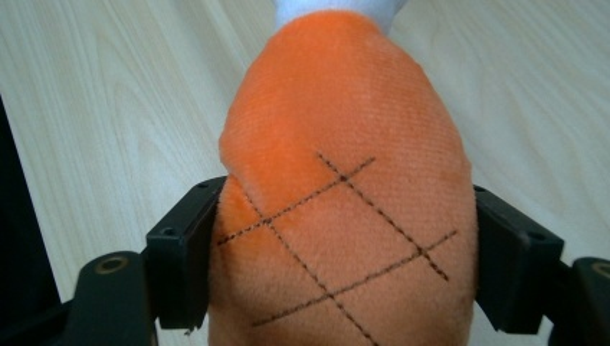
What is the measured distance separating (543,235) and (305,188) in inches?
2.04

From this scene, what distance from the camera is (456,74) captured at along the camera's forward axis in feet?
0.568

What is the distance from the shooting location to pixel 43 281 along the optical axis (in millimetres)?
170

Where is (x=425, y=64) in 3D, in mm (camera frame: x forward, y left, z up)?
(176, -68, 61)

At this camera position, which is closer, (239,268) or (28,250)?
(239,268)

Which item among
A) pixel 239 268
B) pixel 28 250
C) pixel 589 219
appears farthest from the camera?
pixel 28 250

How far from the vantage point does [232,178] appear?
3.09 inches

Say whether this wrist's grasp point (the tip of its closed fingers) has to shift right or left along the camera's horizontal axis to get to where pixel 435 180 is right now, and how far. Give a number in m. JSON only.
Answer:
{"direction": "right", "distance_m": 0.020}

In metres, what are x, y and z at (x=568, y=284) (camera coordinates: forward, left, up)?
(0.063, -0.053, -0.023)

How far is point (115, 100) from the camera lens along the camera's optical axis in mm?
188

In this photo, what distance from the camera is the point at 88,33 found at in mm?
201

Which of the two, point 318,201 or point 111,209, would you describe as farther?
point 111,209

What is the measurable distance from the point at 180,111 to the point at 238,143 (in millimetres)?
123

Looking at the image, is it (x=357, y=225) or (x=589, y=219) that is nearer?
(x=357, y=225)

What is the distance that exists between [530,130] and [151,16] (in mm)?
233

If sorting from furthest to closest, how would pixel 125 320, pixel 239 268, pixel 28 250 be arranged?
pixel 28 250
pixel 239 268
pixel 125 320

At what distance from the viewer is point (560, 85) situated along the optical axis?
0.546 ft

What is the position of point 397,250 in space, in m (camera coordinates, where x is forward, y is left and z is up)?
(0.066, -0.020, -0.016)

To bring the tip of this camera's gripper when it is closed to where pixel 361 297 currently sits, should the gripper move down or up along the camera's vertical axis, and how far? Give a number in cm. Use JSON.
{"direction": "down", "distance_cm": 1.9}

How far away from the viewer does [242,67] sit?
185 mm

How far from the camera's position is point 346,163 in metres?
0.067

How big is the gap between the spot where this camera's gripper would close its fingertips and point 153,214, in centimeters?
10.7

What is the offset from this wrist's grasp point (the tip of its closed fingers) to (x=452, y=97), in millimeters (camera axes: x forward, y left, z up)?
(58, -72, 48)

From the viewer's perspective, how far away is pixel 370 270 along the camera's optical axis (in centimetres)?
6.5

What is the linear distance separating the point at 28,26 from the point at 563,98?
32.9cm

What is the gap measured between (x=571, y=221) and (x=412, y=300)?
135 millimetres
